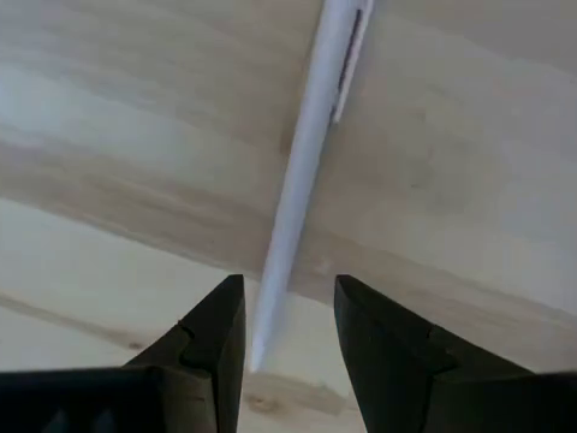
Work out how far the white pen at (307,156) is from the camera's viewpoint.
12.8 centimetres
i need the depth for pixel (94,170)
13.2 centimetres
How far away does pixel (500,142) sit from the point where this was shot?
12.5 centimetres
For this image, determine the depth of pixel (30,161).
13.2 centimetres
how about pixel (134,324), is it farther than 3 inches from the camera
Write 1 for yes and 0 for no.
1
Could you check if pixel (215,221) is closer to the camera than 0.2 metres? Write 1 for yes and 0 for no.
1
